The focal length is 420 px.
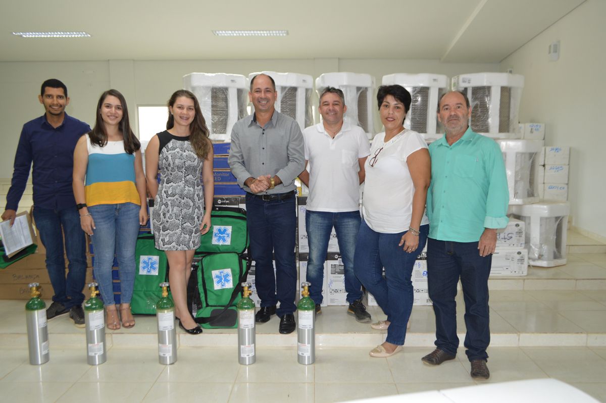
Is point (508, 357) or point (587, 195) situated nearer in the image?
point (508, 357)

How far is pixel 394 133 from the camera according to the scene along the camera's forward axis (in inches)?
93.5

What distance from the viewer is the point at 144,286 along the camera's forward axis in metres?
3.00

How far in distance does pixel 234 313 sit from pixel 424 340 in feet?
4.19

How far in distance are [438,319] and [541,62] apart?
21.3 feet

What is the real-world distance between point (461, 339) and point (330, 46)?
7084 mm

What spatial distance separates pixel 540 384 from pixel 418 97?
2942 mm

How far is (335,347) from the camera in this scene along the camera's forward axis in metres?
2.76

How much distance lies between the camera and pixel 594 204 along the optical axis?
5.39m

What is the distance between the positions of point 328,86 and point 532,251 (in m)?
2.64

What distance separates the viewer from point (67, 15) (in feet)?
21.9

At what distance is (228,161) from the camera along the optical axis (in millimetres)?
2736

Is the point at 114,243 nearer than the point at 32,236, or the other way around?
the point at 114,243

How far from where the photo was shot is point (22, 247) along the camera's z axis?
3062mm

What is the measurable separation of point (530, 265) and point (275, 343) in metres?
2.87

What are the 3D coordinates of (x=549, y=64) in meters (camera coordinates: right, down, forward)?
(3.98, -2.21, 6.83)

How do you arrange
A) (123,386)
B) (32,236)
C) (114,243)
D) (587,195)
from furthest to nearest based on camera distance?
(587,195), (32,236), (114,243), (123,386)

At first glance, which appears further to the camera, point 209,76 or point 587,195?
point 587,195

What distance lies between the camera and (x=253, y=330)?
2496 millimetres

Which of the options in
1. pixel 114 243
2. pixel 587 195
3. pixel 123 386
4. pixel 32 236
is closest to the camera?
pixel 123 386

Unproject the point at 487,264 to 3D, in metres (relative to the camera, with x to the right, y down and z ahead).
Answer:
(0.97, 0.33, 2.22)

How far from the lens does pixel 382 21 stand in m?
6.95

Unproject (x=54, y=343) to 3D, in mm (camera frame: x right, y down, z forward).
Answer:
(-1649, 945, 2811)
